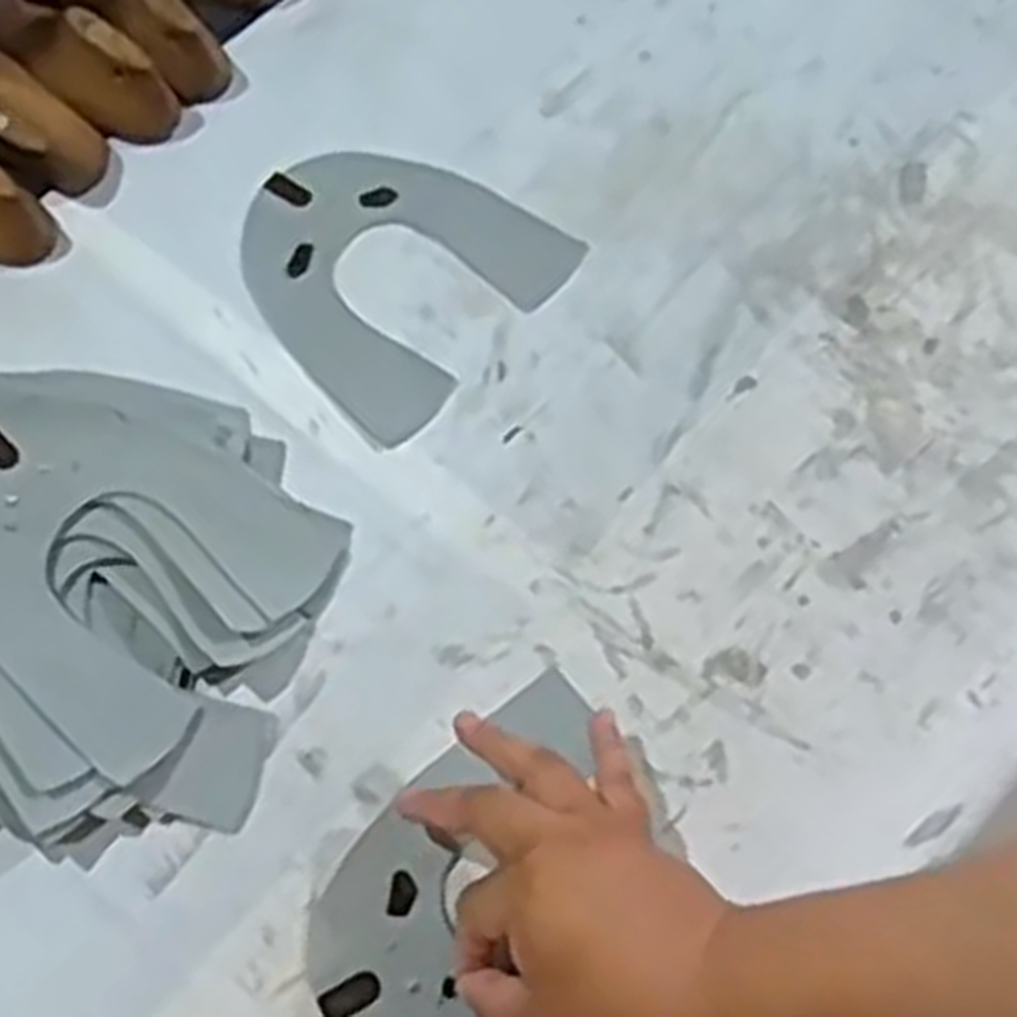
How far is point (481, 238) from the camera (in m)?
0.774
